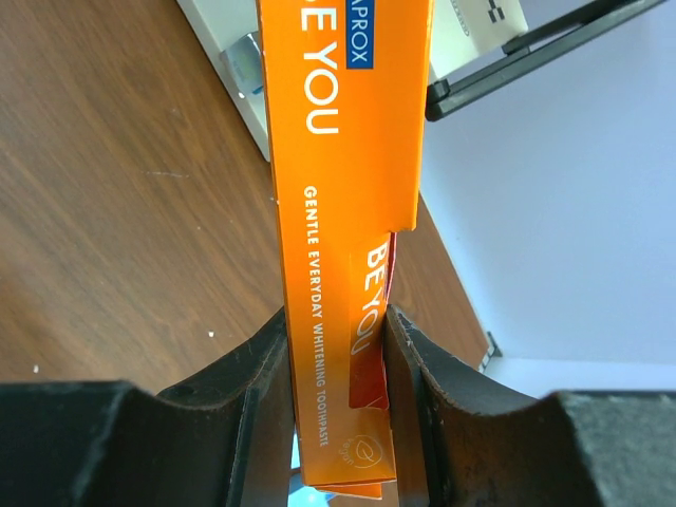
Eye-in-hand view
Is the box at pixel (343,157) more in the foreground than point (82,331)? -> yes
How much distance lies between the box at pixel (343,157) and point (363,250), point to point, in meters? -> Estimated: 0.02 meters.
If you stretched a string from point (617,334) straight to point (82,331), how long would it be, in meters? -> Just about 0.73 meters.
